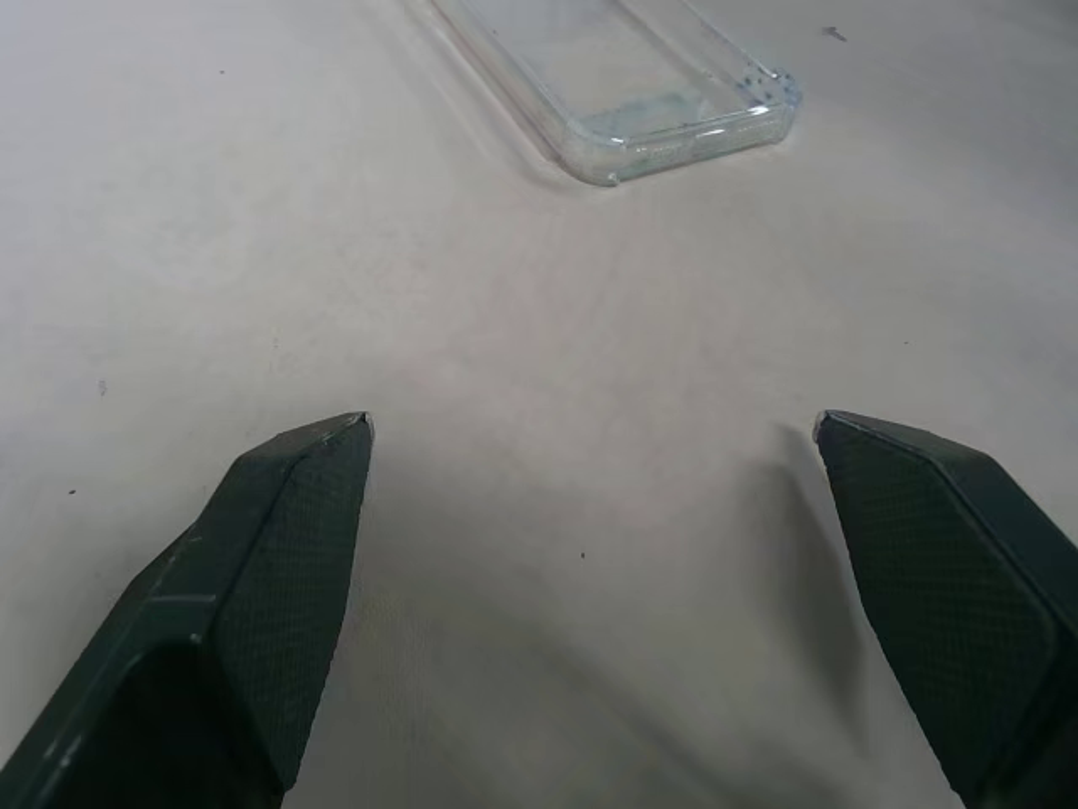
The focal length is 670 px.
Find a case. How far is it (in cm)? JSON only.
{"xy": [627, 86], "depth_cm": 16.1}
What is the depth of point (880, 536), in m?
0.082
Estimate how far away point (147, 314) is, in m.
0.118
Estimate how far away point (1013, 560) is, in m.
0.061
